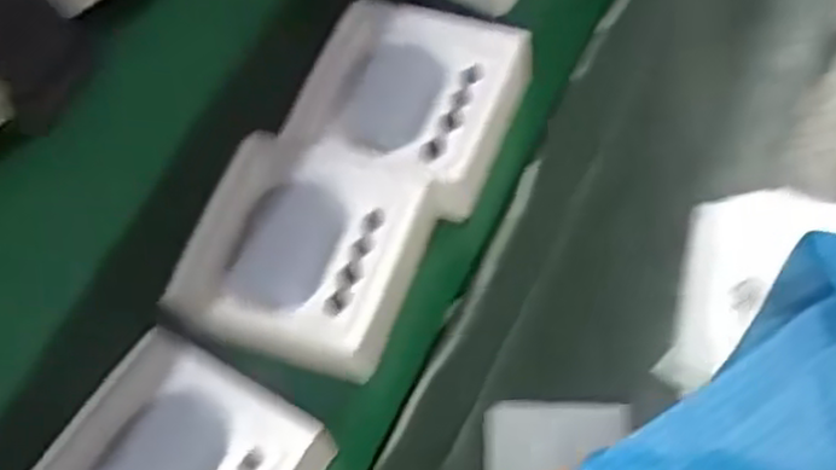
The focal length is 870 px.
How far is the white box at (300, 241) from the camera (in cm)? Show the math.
Endpoints: (345, 150), (261, 353)
Physical size ≈ 15.0 cm
Apparent size = √((345 - 261)² + (353 - 150)²) = 220 px
Distance from the camera = focal length · physical size / apparent size = 870 · 15.0 / 220 = 59.3 cm
